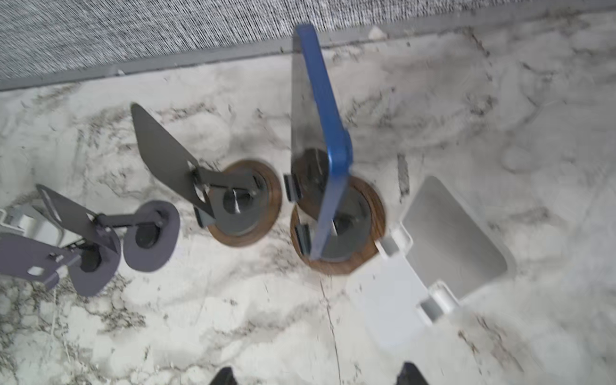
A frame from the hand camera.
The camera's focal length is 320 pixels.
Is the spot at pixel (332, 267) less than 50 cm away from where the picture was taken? yes
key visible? no
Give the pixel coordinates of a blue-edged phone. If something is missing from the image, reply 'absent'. (324, 140)
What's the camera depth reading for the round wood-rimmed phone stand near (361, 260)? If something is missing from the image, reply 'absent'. about 28.3 cm
